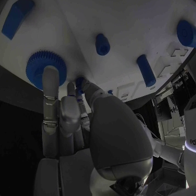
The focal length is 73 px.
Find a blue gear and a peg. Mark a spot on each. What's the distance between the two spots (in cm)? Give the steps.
Blue gear: pixel (37, 66), depth ~ 6.9 cm
Peg: pixel (102, 44), depth ~ 5.6 cm
Gap across the image ~ 7.9 cm
Depth gap = 6.9 - 5.6 = 1.3 cm
Distance = sqrt(gap across the image**2 + depth gap**2) = sqrt(7.9**2 + 1.3**2) = 8.0 cm
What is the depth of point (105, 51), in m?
0.061
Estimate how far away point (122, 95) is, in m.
0.235
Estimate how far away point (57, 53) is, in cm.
7.8
